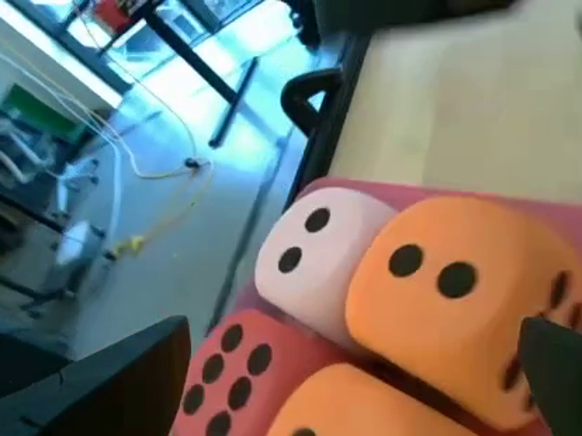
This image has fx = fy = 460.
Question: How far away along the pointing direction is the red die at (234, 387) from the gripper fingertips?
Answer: Approx. 0.097 meters.

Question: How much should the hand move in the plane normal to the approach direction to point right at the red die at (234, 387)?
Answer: It's 0.048 meters to the left and 0.084 meters down in the gripper's frame.

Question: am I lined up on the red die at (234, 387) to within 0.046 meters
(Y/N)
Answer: N

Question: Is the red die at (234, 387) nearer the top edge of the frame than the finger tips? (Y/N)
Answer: N.

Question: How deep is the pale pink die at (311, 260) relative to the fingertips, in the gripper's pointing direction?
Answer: The pale pink die at (311, 260): 0.130 meters.

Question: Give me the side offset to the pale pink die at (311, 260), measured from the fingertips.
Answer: It comes to 0.009 meters to the left.

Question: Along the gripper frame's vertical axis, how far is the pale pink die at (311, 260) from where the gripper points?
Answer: You'd move 0.029 meters down.

